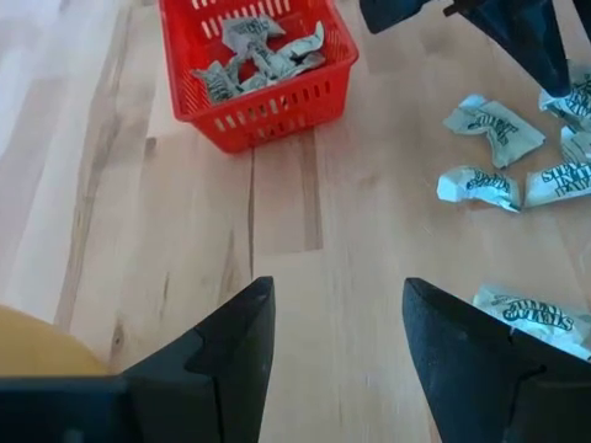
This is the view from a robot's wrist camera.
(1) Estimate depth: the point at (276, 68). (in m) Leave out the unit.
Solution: 0.297
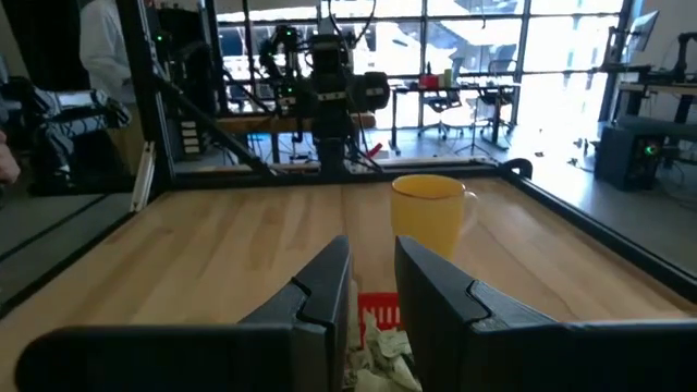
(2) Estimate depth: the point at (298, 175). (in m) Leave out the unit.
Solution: 0.760
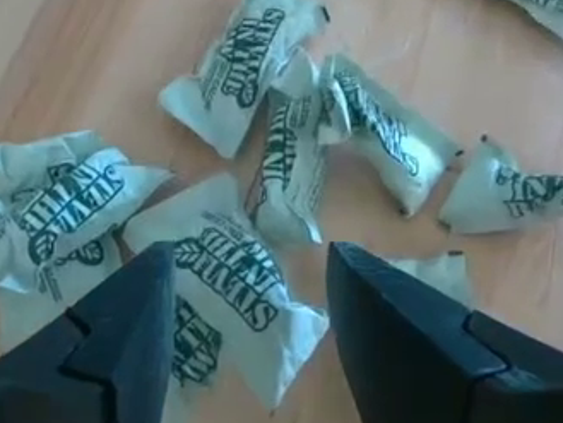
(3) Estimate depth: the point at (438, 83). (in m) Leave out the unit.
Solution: 0.168
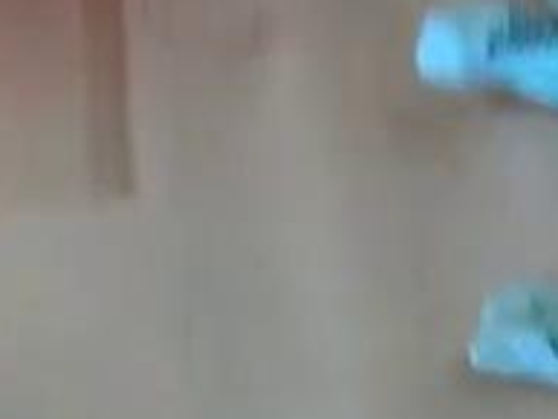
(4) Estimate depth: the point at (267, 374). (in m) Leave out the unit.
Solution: 0.217
